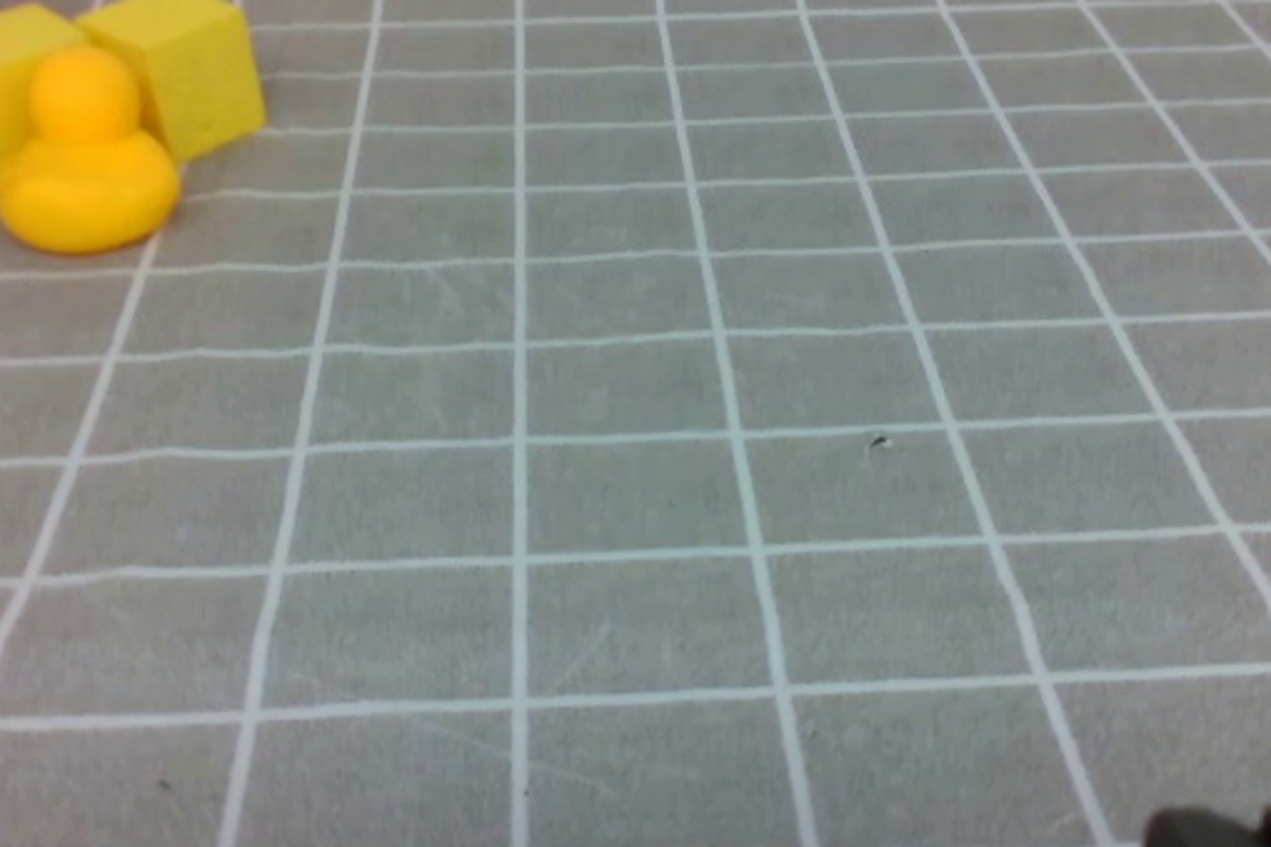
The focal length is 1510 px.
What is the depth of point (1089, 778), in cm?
27.8
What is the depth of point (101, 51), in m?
0.42
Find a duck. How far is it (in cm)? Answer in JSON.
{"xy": [91, 186], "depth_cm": 40.4}
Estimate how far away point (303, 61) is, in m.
0.50
